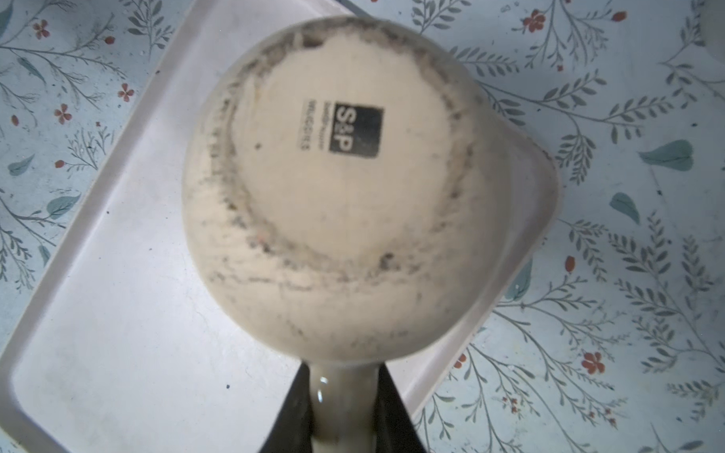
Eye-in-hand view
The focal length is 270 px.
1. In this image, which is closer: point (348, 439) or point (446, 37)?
Of point (446, 37) and point (348, 439), the one nearer the lens is point (348, 439).
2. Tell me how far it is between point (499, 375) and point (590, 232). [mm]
The straight-line distance between point (499, 375) and point (590, 232) is 105 millimetres.
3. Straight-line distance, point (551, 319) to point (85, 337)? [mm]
The direct distance between point (551, 319) and point (85, 337) works out to 335 millimetres.
